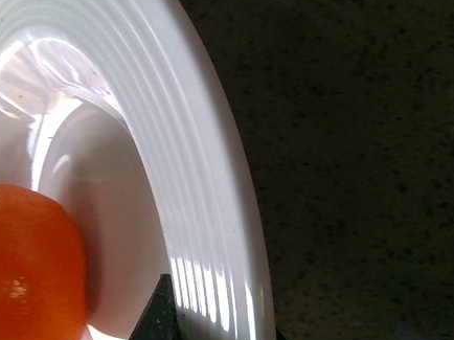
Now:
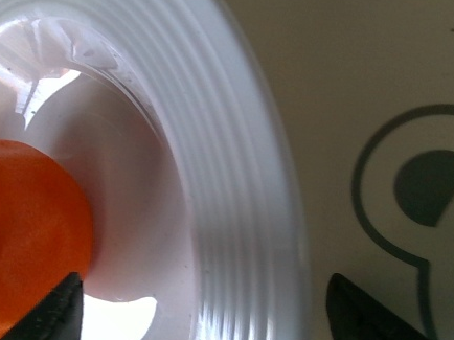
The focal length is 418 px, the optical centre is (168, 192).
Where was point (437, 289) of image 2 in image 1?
out of view
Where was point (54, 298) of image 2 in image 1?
on the gripper
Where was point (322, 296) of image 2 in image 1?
on the gripper
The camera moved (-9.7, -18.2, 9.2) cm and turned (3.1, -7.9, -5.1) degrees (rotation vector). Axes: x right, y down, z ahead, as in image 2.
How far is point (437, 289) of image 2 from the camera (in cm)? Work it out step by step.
Same point in image 1: out of view, so can't triangulate
Depth by eye ~ 8.9 cm
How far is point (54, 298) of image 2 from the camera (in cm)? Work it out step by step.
Same point in image 1: it moves with the camera, so can't triangulate
Depth by eye ~ 8.7 cm
